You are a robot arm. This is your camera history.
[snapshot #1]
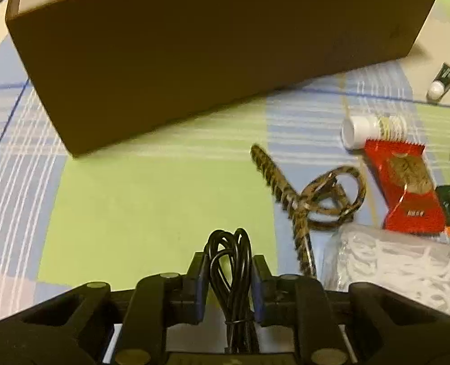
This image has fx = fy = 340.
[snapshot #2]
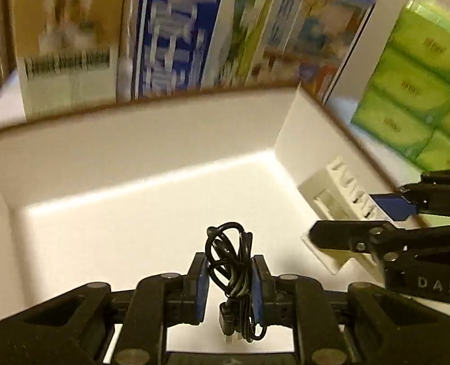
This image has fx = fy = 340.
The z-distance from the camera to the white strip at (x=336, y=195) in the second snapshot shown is 199 millimetres.
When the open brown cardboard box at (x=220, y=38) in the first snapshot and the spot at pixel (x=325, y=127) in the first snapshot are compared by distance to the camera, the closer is the open brown cardboard box at (x=220, y=38) in the first snapshot.
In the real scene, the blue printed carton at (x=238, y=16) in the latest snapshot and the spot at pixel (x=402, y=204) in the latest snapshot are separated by 277 millimetres, point to point.
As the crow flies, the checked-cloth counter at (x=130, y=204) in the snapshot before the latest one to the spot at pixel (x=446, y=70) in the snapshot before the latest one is 331 millimetres.
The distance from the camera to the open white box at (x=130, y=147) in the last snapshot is 318 millimetres.
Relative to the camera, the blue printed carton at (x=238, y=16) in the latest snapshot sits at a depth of 358 millimetres.
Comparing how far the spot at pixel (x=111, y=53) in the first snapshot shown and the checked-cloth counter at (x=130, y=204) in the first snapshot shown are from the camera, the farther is the checked-cloth counter at (x=130, y=204) in the first snapshot shown.
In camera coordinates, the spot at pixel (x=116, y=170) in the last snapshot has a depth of 333 millimetres.
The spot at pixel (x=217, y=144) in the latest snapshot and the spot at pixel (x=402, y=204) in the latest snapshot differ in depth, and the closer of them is the spot at pixel (x=402, y=204) in the latest snapshot.
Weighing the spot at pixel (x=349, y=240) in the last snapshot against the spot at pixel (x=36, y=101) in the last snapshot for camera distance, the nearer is the spot at pixel (x=349, y=240) in the last snapshot.
